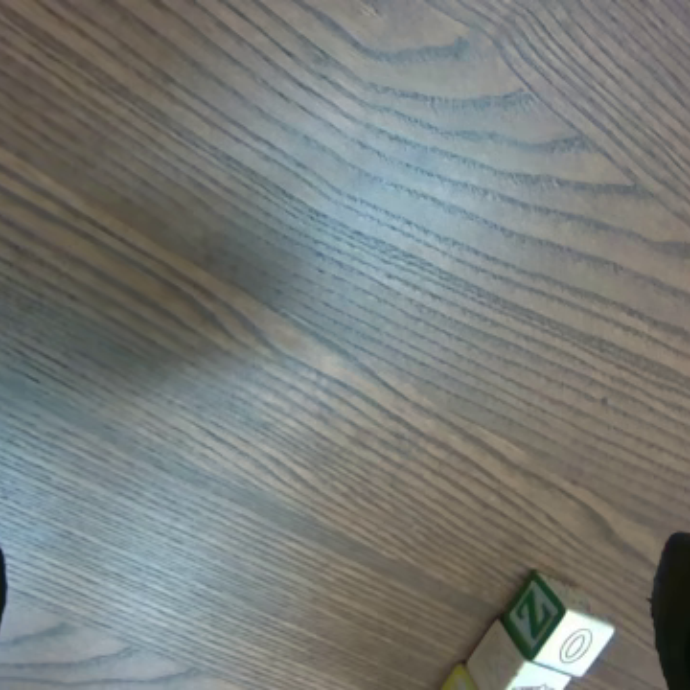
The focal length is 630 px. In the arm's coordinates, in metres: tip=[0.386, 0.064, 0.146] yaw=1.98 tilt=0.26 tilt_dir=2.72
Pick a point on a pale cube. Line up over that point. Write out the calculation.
Pale cube: at (575, 648)
Where the gripper would land: (239, 325)
Error right in the picture ≈ 0.146 m
Error up in the picture ≈ -0.151 m
Picture right, in the arm's axes = (cos(yaw), sin(yaw)) = (cos(1.98), sin(1.98)) = (-0.398, 0.917)
Picture up, in the arm's axes = (-sin(yaw), cos(yaw)) = (-0.917, -0.398)
Move = error right × picture right + error up × picture up = 0.146 × (-0.398, 0.917) + (-0.151) × (-0.917, -0.398) = (0.080, 0.194) m
Target = tip + move = (0.386, 0.064) + (0.080, 0.194) = (0.466, 0.258) m
Distance to move = √(0.080² + 0.194²) = 0.210 m
Lined up before moving (within 0.02 m)? 0.210 ≥ 0.02, so no
